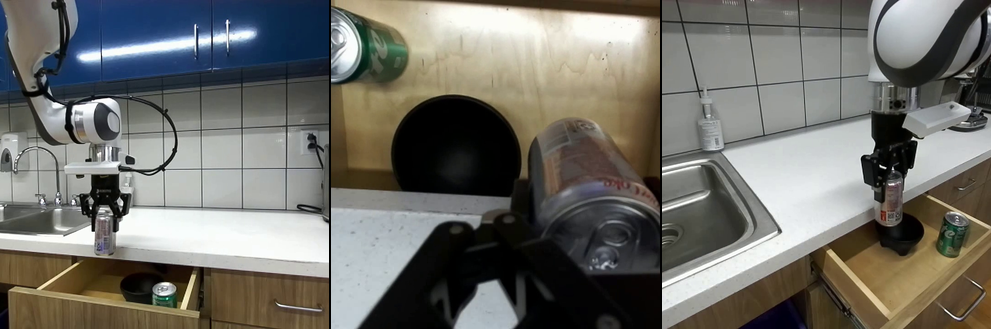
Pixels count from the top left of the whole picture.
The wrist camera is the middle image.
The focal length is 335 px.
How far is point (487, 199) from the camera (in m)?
0.252
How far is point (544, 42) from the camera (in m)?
0.340
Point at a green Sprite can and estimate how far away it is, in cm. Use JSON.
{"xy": [380, 50], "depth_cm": 27.1}
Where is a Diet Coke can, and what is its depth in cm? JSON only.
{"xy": [590, 177], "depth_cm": 13.4}
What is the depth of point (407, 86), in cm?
35.1
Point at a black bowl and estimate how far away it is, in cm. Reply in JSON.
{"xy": [456, 145], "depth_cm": 34.2}
